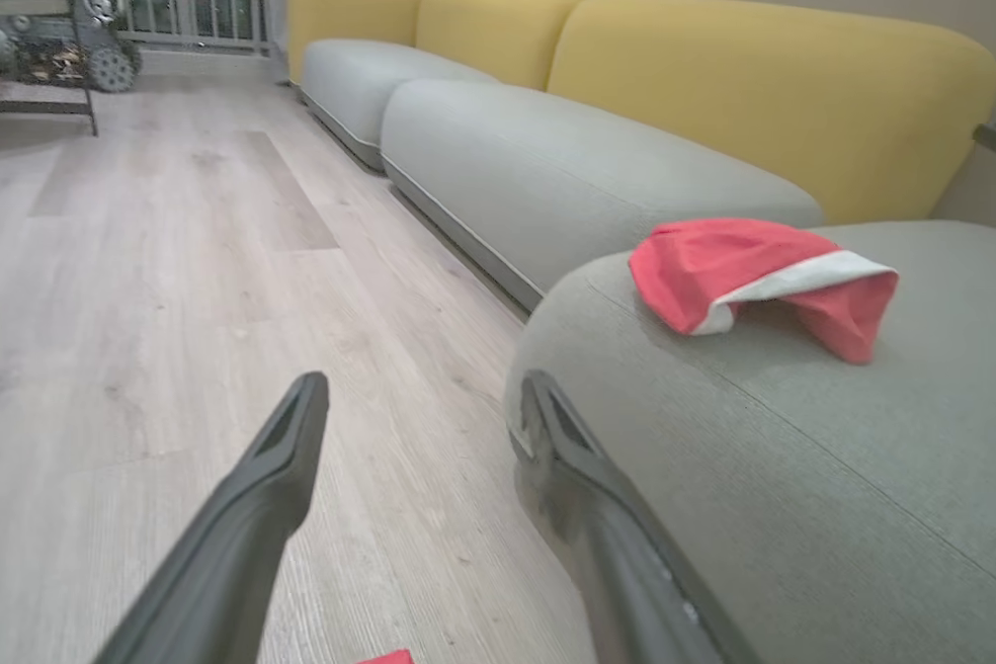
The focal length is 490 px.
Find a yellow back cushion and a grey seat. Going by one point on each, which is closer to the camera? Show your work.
Yellow back cushion: at (839, 97), depth ~ 97.2 cm
Grey seat: at (866, 490), depth ~ 33.2 cm
Compare the depths: 33.2 < 97.2
Closer: grey seat
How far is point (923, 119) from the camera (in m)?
0.879
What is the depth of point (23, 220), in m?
1.225
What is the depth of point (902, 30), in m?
0.913
